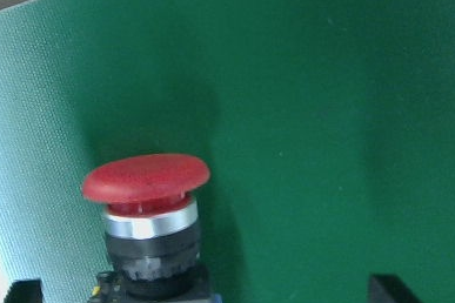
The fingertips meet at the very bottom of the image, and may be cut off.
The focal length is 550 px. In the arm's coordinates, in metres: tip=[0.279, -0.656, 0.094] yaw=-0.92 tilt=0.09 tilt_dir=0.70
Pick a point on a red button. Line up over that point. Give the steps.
Red button: pixel (141, 186)
Going straight down, the gripper lands at: (201, 290)
Error right in the image: about -0.016 m
Error up in the image: about 0.031 m
Image right, in the arm's axes = (cos(yaw), sin(yaw)) = (cos(-0.92), sin(-0.92)) = (0.606, -0.796)
Image up, in the arm's axes = (-sin(yaw), cos(yaw)) = (0.796, 0.606)
Move = error right * image right + error up * image up = -0.016 * (0.606, -0.796) + 0.031 * (0.796, 0.606) = (0.015, 0.032) m
Goal = tip + move = (0.279, -0.656) + (0.015, 0.032) = (0.294, -0.624) m
Length of the move = sqrt(0.015^2 + 0.032^2) = 0.035 m
Lined up before moving (within 0.02 m)? 0.035 >= 0.02, so no
